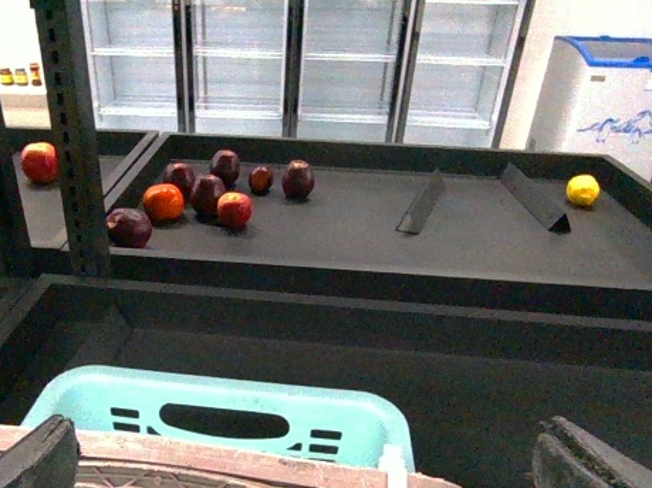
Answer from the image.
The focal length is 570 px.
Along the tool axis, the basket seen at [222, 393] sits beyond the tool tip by 29.3 centimetres.
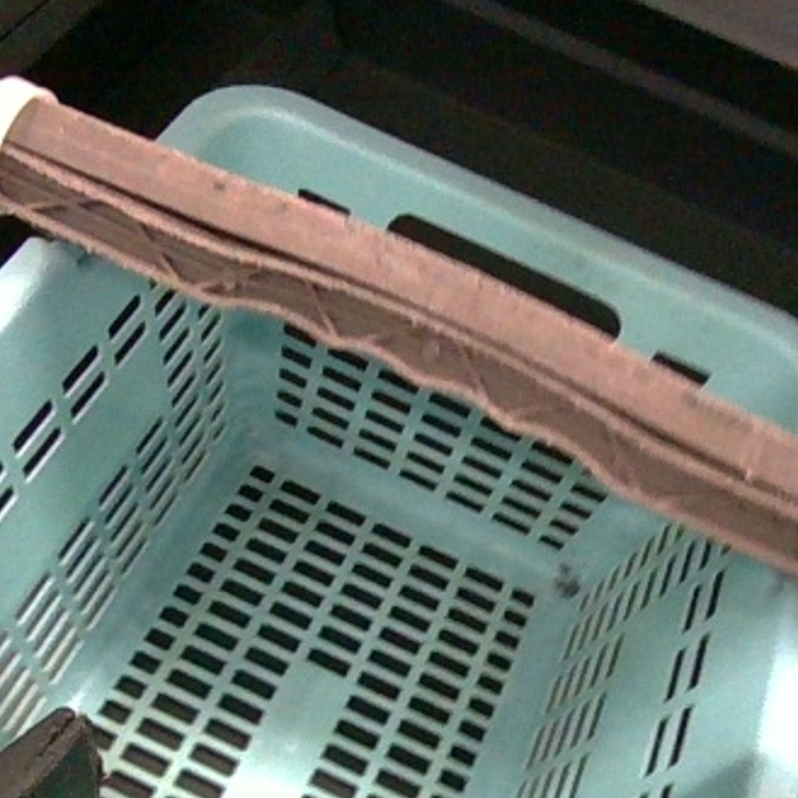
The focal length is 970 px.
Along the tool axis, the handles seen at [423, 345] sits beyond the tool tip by 12.6 centimetres.
